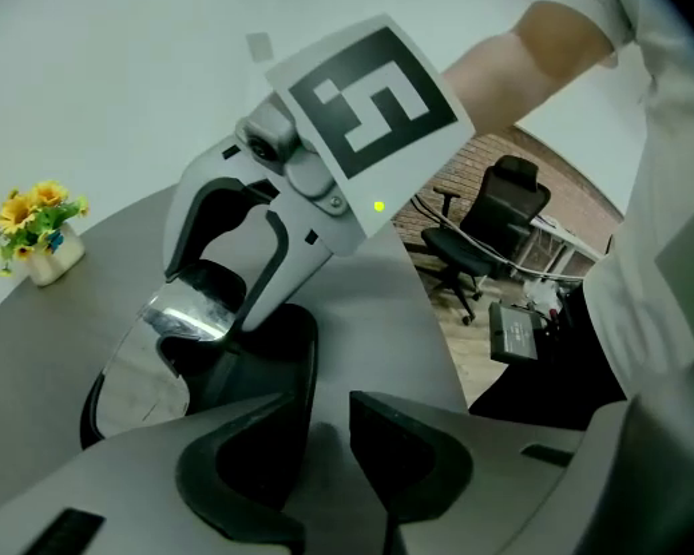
Distance from point (280, 198) to point (329, 189)? [cm]

3.4

Report the depth value at point (294, 121). [cm]

9.6

Would you say point (379, 137) sits under 5.1 centimetres away from the camera? Return a boolean.

false

distance camera point (329, 189)
[cm]

11.8

Camera-to-point (280, 198) range? [cm]

12.4

is point (145, 281) closer than 10 centimetres to the camera
Return a boolean.

false

